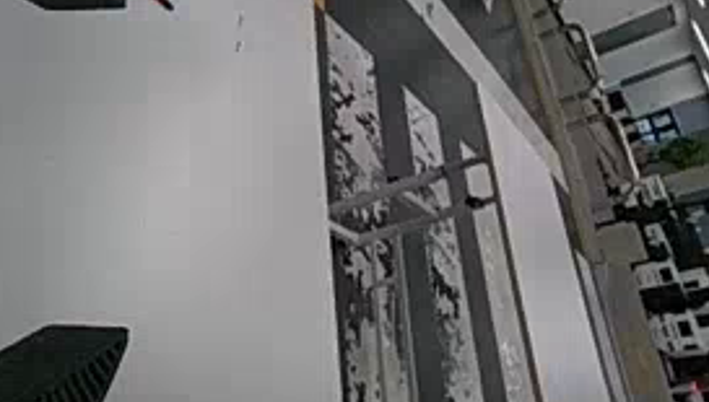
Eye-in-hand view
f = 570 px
How far away from the viewer does the spot at x=263, y=47 sit?
=> 0.60 metres
How far away does the spot at x=450, y=9 sit from the point where this was shot?
=> 4.46 metres
Does the camera see the spot at x=349, y=245 at a greater distance than the spot at x=653, y=105? True or false?
=> false
Which is further into the scene, the spot at x=572, y=128 or the spot at x=531, y=130?
=> the spot at x=572, y=128
The spot at x=634, y=250 is less than 4 metres from camera, true? True or false?
=> false
